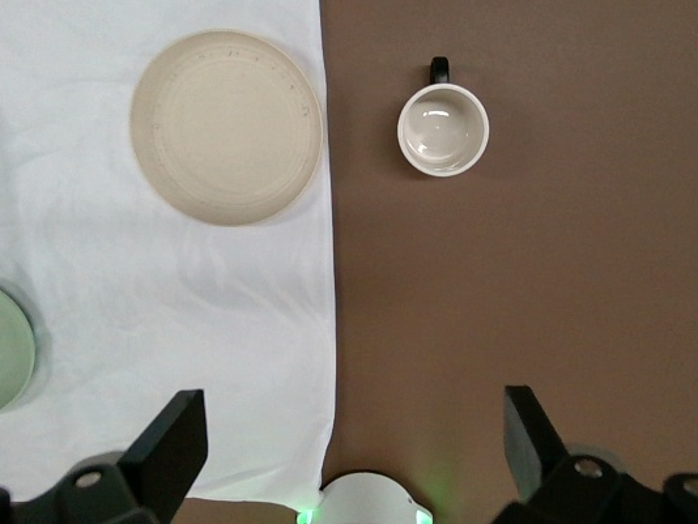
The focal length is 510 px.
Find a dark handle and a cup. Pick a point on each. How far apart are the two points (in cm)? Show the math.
Dark handle: pixel (439, 69), depth ≈ 56.7 cm
Cup: pixel (442, 126), depth ≈ 60.3 cm
Difference in the image plane ≈ 5.7 cm
Depth difference = 60.3 − 56.7 = 3.6 cm
Straight-line distance = √(difference in the image plane² + depth difference²) = √(5.7² + 3.6²) = 6.7 cm
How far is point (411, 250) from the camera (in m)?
0.64
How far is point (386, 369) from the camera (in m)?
0.66
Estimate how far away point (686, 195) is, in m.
0.62
